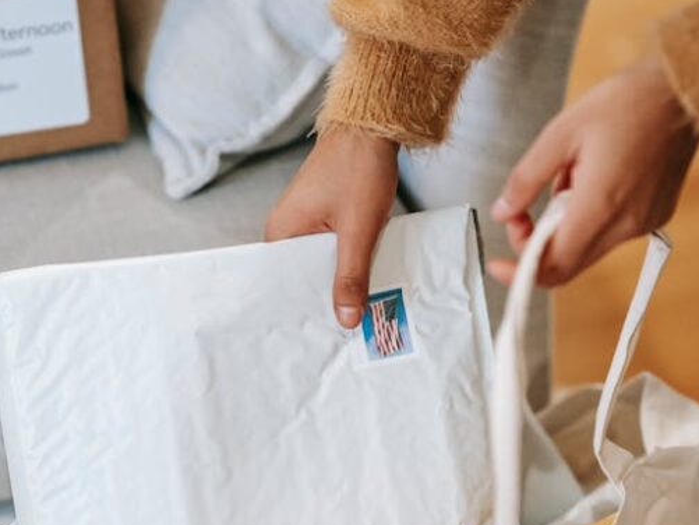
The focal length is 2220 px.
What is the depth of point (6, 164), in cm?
155.9
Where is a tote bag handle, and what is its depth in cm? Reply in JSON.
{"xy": [512, 444], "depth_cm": 109.8}
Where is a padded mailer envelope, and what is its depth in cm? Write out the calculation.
Pixel: (249, 429)
Endpoints: (9, 454), (484, 407)
Size in pixels = √((484 − 9)² + (454 − 407)²) = 477 px
Physical size ≈ 27.5 cm
Distance from the camera = focal length × physical size / size in pixels = 2220 × 27.5 / 477 = 128.0 cm
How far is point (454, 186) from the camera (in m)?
1.485
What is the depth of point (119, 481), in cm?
126.7
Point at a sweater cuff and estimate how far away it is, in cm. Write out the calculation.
Pixel: (394, 91)
Endpoints: (329, 88), (456, 94)
Size in pixels = √((456 − 329)² + (94 − 88)²) = 127 px
Physical size ≈ 7.4 cm
Distance from the camera = focal length × physical size / size in pixels = 2220 × 7.4 / 127 = 129.4 cm
